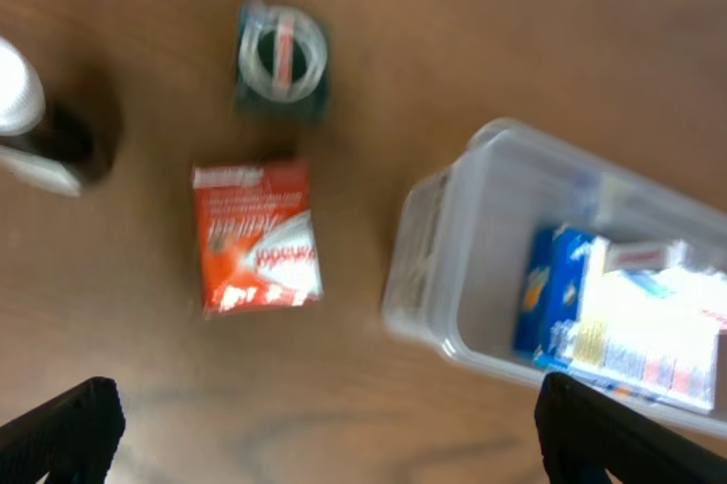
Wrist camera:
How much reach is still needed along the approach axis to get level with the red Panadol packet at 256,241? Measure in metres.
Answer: 0.159 m in the pointing direction.
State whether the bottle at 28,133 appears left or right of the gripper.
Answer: Hmm, left.
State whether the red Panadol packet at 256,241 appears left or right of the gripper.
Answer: left
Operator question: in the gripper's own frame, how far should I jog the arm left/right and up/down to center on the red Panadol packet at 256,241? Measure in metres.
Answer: It's 0.035 m left and 0.040 m down in the gripper's frame.
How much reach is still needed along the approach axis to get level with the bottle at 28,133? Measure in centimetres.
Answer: Around 11.2 cm to go.
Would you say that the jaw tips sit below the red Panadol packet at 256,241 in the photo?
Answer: Yes.
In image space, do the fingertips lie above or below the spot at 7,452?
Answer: In the photo, the fingertips are above the spot at 7,452.
